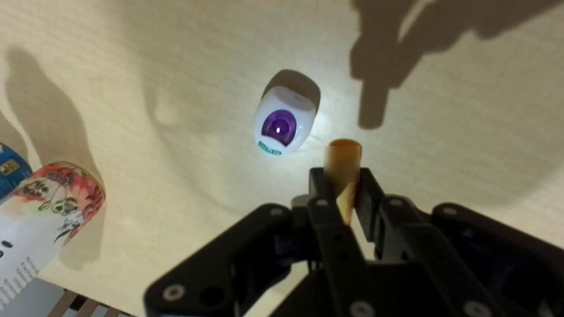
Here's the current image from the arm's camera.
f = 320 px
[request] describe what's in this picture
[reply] A black robot gripper holds an orange-brown object over a pale wood-look table, with a small white rounded item with a purple oval nearby and a patterned can-like container at the left edge.
[request] Between the white container at (x=284, y=125) and the point at (x=344, y=164), which is at greater depth?
[reply] It would be the white container.
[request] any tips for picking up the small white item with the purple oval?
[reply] Grip it gently across its narrow sides so the smooth, rounded body doesn't slip.
[request] Roughly how far is point (x=455, y=148) from point (x=314, y=92) in the actual scene? (in inches) Round it.
[reply] Around 4 inches.
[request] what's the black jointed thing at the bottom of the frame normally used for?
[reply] Gripping and moving objects
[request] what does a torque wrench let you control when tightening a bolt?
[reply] How much torque is applied
